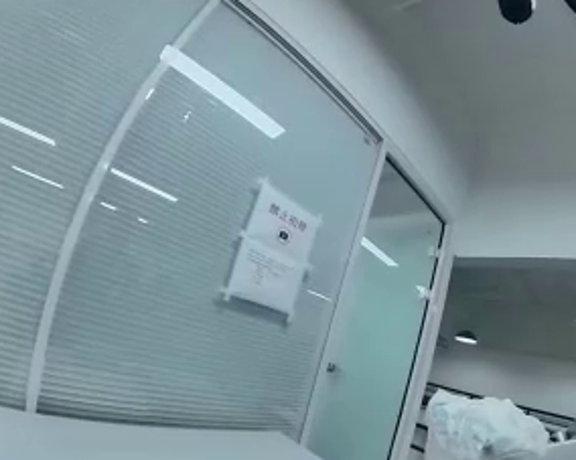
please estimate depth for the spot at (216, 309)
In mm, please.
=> Relative to the camera, the spot at (216, 309) sits at a depth of 1085 mm.
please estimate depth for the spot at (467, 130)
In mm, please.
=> Relative to the camera, the spot at (467, 130) sits at a depth of 2457 mm.
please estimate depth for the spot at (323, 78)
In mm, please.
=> Relative to the camera, the spot at (323, 78) sits at a depth of 1487 mm.
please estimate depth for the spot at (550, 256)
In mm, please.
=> Relative to the camera, the spot at (550, 256) sits at a depth of 1575 mm.
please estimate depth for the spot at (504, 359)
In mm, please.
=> Relative to the camera, the spot at (504, 359) sits at a depth of 4404 mm.
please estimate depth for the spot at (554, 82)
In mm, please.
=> Relative to the camera, the spot at (554, 82) sits at a depth of 1891 mm.
